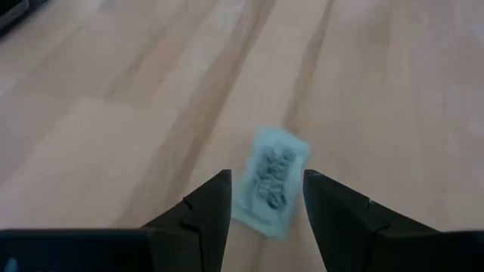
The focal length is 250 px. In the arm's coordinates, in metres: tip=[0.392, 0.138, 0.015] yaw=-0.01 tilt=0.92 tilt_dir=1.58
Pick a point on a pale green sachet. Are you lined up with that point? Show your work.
Pale green sachet: pixel (270, 181)
Where the gripper would land if it went straight down: (265, 190)
Offset right in the picture ≈ 0.003 m
Offset up in the picture ≈ 0.005 m
Picture right, in the arm's axes = (cos(yaw), sin(yaw)) = (cos(-0.01), sin(-0.01)) = (1.000, -0.010)
Picture up, in the arm's axes = (-sin(yaw), cos(yaw)) = (0.010, 1.000)
Move = offset right × picture right + offset up × picture up = 0.003 × (1.000, -0.010) + 0.005 × (0.010, 1.000) = (0.003, 0.005) m
New position = tip + move = (0.392, 0.138) + (0.003, 0.005) = (0.395, 0.143) m
Length of the move = √(0.003² + 0.005²) = 0.006 m
Lined up (within 0.02 m)? 0.006 < 0.02, so yes
